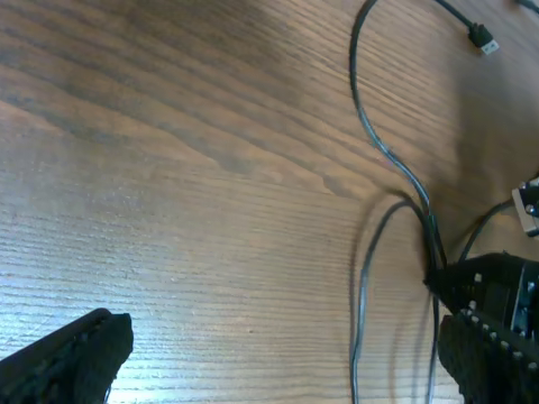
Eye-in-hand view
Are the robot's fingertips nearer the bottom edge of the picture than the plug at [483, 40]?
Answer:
Yes
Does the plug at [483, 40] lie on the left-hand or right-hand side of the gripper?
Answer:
Right
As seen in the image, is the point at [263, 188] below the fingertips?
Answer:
No
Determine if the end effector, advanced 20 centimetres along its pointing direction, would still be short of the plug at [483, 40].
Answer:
Yes
